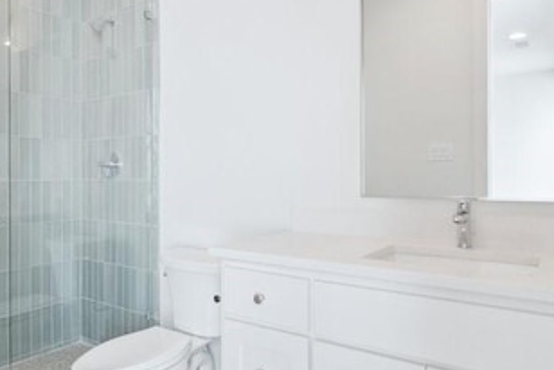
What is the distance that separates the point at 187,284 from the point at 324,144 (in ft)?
2.82

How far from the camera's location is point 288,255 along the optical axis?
4.24ft

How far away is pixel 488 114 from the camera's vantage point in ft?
4.81

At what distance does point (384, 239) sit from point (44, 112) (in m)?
2.09

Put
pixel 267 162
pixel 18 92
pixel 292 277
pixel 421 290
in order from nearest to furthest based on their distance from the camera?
pixel 421 290
pixel 292 277
pixel 267 162
pixel 18 92

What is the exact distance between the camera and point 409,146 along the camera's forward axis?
1612mm

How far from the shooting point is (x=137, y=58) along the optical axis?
251 centimetres

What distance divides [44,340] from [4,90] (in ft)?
4.62

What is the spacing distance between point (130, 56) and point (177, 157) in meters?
0.70

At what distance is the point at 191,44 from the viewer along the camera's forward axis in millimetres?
2257

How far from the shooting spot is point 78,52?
2.73 m

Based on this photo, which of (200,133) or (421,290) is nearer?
(421,290)

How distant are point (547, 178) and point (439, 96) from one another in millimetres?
443

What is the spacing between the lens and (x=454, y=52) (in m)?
1.52

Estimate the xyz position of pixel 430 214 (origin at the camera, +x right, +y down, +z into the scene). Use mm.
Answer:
(544, 105, 1565)

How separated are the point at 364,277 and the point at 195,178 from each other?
129cm

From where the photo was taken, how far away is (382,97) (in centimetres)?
167

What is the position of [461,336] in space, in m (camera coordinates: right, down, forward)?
(0.43, 0.35, 1.02)

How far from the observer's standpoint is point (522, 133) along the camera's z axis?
1.40 meters

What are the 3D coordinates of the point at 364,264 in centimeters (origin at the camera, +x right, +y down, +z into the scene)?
(23, 21, 117)

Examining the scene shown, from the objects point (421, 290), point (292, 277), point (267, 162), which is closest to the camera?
point (421, 290)

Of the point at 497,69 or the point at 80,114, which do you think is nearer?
the point at 497,69

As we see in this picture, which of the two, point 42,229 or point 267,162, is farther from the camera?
point 42,229
